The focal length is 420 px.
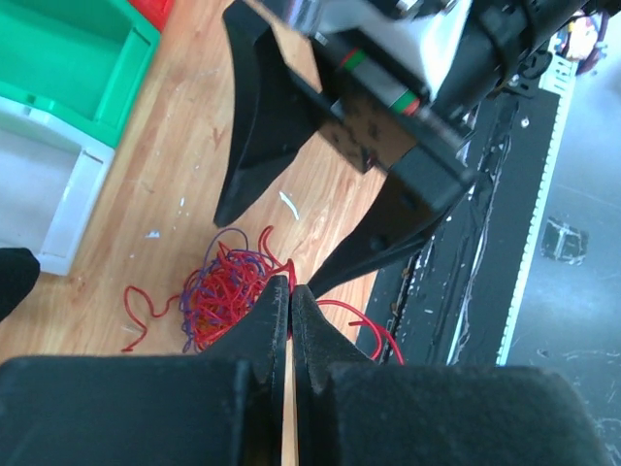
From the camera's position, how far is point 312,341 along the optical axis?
0.090 metres

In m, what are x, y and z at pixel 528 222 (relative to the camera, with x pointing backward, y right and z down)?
(-0.483, 0.246, -0.012)

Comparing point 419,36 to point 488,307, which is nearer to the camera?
point 419,36

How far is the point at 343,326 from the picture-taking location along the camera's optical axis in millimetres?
429

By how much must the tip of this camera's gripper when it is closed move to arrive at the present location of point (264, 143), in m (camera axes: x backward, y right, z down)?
(-0.054, -0.015, -0.063)

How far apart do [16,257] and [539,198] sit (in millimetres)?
509

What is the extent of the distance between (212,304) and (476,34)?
30.0 cm

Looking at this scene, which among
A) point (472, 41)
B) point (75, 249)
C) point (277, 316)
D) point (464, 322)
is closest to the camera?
point (277, 316)

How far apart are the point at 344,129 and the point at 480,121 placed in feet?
1.170

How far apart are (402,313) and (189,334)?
0.714 feet

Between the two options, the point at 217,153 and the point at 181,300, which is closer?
the point at 181,300

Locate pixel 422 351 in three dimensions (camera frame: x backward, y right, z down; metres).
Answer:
(-0.442, 0.117, 0.124)

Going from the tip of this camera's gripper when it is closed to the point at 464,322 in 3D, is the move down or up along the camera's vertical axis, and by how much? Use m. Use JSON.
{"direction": "down", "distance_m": 0.076}

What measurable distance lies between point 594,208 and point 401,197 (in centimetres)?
47.3

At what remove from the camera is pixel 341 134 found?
7.97 inches

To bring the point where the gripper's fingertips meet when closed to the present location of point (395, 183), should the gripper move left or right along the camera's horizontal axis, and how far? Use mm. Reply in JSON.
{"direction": "right", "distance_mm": 35}

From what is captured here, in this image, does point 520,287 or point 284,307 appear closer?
point 284,307

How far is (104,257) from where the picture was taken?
1.268 feet

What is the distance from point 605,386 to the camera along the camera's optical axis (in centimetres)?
47.9

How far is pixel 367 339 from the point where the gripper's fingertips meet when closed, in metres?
0.306

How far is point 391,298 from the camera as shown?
445 millimetres

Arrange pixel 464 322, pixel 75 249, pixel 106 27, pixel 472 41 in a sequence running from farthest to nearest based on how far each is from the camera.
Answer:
pixel 464 322 → pixel 106 27 → pixel 75 249 → pixel 472 41

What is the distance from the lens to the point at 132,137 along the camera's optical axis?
40.5cm

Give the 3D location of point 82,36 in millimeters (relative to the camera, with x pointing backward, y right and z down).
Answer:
(-403, -226, -195)

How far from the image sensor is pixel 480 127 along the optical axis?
0.485 meters

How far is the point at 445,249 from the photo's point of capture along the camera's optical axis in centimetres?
46.1

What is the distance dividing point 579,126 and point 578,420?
23.10 inches
